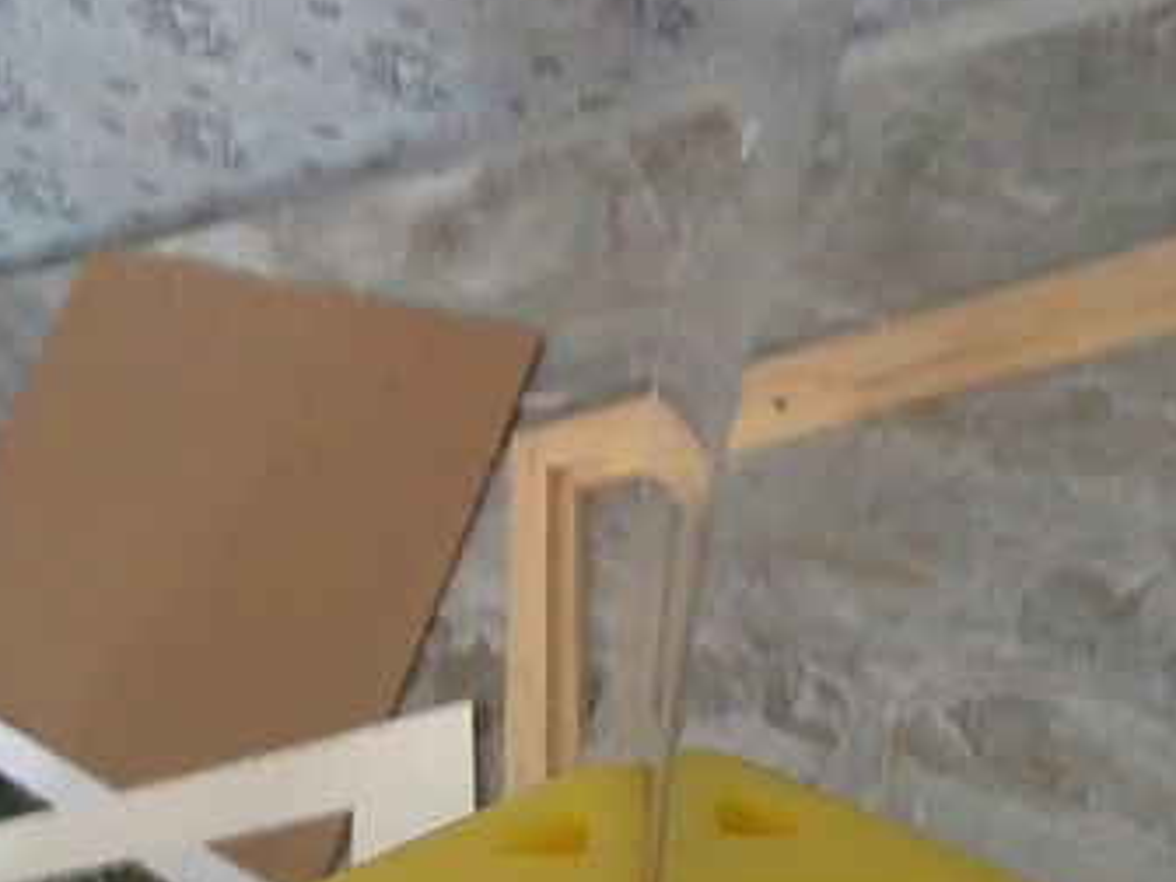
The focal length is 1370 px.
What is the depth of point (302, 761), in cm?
47.1
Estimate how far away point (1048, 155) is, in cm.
41.7
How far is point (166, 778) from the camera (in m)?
0.50
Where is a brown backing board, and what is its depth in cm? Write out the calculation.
Location: (204, 537)
Endpoints: (102, 779), (307, 292)
Size in pixels = √((307 − 102)² + (779 − 292)²) = 528 px
Physical size ≈ 20.6 cm
Distance from the camera = focal length × physical size / size in pixels = 1370 × 20.6 / 528 = 53.5 cm
